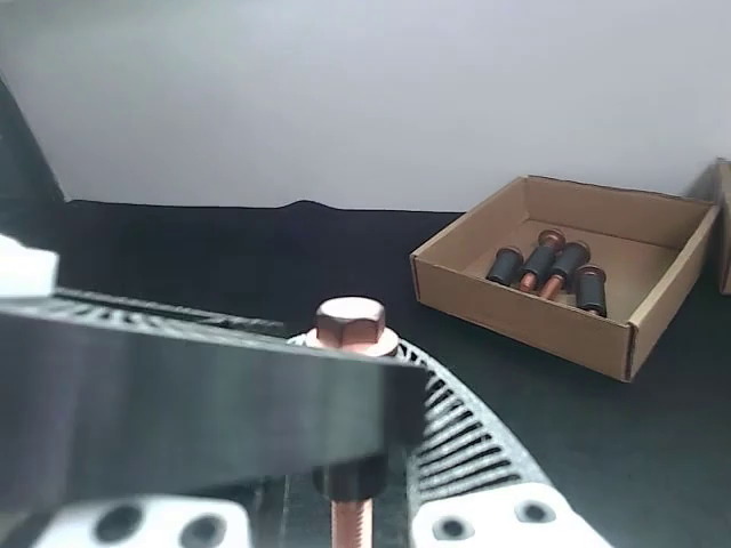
[request] please estimate depth for the point at (x=632, y=168)
[reply] 16.9 in.
[request] Estimate depth: the dark sleeve at (x=344, y=473).
[reply] 4.9 in.
[request] Are the camera and the upright copper bolt at (x=352, y=327) separated by more than 7 in? Reply YES or NO.
[reply] NO.
[request] Now find how far the point at (x=584, y=225) is from the dark sleeve at (x=344, y=473).
[reply] 15.5 in.
